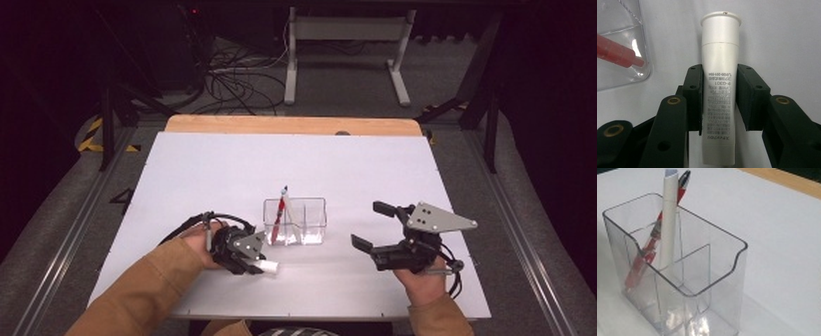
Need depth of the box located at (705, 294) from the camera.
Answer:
205mm
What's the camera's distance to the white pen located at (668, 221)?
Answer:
252mm
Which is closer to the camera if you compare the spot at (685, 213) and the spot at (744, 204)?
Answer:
the spot at (685, 213)
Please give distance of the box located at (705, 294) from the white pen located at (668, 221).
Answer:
79mm
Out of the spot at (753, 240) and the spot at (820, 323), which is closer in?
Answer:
the spot at (820, 323)
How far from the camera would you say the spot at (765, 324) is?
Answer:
293mm
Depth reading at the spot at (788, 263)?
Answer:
368mm
